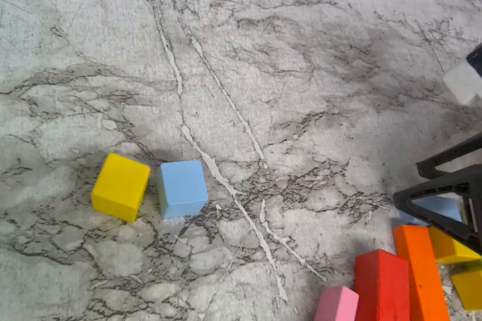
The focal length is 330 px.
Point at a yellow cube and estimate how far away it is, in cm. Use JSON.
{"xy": [120, 186], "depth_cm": 20.8}
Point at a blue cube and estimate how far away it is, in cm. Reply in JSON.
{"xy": [182, 182], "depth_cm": 22.1}
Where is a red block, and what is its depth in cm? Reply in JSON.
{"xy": [382, 271], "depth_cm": 24.4}
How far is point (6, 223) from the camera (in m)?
0.20
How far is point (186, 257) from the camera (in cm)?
23.2
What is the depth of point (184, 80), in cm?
29.0
